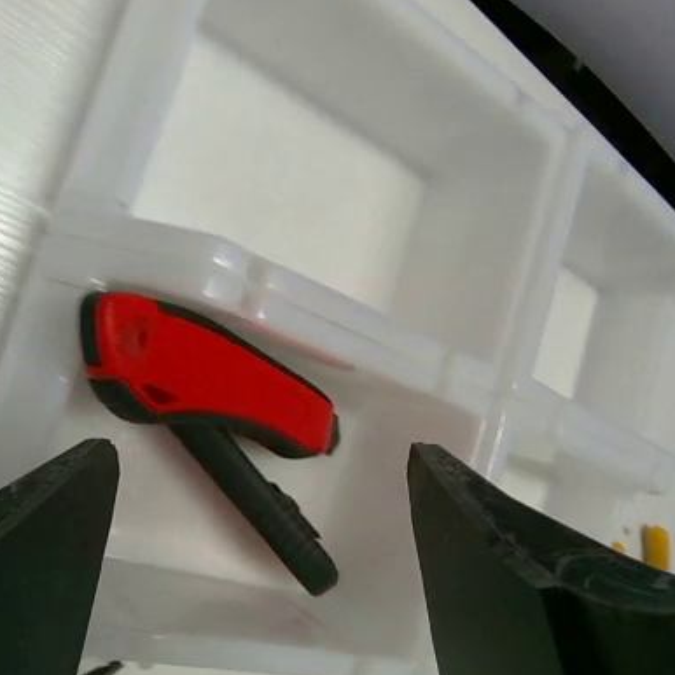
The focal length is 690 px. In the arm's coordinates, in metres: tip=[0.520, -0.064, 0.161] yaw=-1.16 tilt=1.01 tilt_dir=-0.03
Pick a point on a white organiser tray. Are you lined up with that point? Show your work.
White organiser tray: pixel (303, 165)
Where the gripper would land if it went straight down: (119, 429)
Offset right in the picture ≈ 0.103 m
Offset up in the picture ≈ 0.113 m
Picture right, in the arm's axes = (cos(yaw), sin(yaw)) = (cos(-1.16), sin(-1.16)) = (0.399, -0.917)
Picture up, in the arm's axes = (-sin(yaw), cos(yaw)) = (0.917, 0.399)
Move = offset right · picture right + offset up · picture up = 0.103 · (0.399, -0.917) + 0.113 · (0.917, 0.399) = (0.145, -0.049) m
New position = tip + move = (0.520, -0.064) + (0.145, -0.049) = (0.665, -0.113) m
Length of the move = √(0.145² + (-0.049)²) = 0.153 m
Lined up (within 0.02 m)? 0.153 ≥ 0.02, so no
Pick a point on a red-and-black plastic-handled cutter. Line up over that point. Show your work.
Red-and-black plastic-handled cutter: pixel (167, 366)
Where the gripper would land if it went straight down: (119, 429)
Offset right in the picture ≈ 0.012 m
Offset up in the picture ≈ 0.021 m
Picture right, in the arm's axes = (cos(yaw), sin(yaw)) = (cos(-1.16), sin(-1.16)) = (0.399, -0.917)
Picture up, in the arm's axes = (-sin(yaw), cos(yaw)) = (0.917, 0.399)
Move = offset right · picture right + offset up · picture up = 0.012 · (0.399, -0.917) + 0.021 · (0.917, 0.399) = (0.024, -0.003) m
New position = tip + move = (0.520, -0.064) + (0.024, -0.003) = (0.544, -0.067) m
Length of the move = √(0.024² + (-0.003)²) = 0.024 m
Lined up to begin with (within 0.02 m)? 0.024 ≥ 0.02, so no
